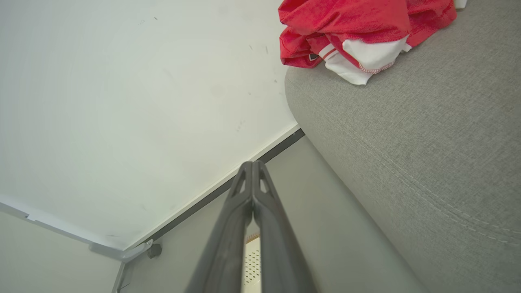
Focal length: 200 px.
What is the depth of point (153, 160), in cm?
70.9
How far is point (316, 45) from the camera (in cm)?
28.5
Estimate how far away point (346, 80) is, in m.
0.28
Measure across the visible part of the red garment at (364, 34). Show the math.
Physical size ≈ 20.7 cm
Opposite edges: (281, 34), (431, 34)
Size in the image = 431 - 281 = 150 px
